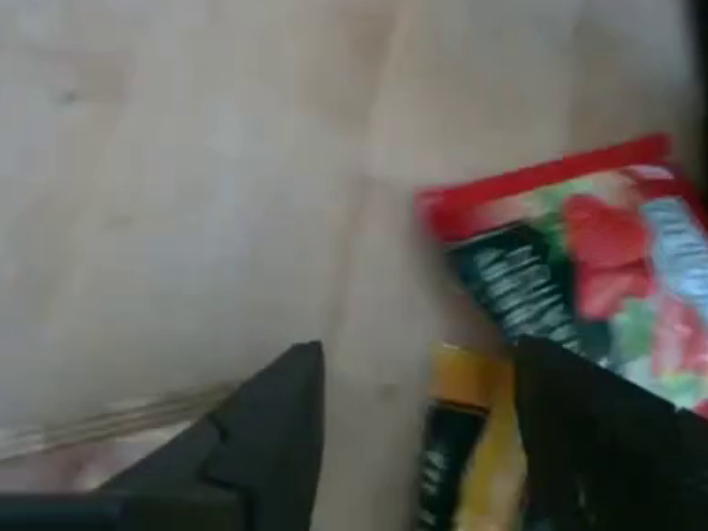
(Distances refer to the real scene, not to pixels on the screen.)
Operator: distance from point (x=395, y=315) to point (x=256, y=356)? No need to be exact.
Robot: 0.03 m
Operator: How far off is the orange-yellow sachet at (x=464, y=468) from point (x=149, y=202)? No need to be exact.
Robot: 0.08 m
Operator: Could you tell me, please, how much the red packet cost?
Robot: I'm sorry, but I can't tell the price of the red packet from this photo.
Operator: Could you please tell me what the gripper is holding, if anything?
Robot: The gripper doesn't appear to be holding anything, as the space between its dark fingers looks open apart from a packet lying around there.
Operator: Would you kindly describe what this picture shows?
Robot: This blurry picture shows a pale wooden surface with a red packet picturing red fruit, a yellow and dark packet partly in view, another item at the lower left, and two dark gripper fingers at the bottom.
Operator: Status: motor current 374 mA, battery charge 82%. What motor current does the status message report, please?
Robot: 374 mA
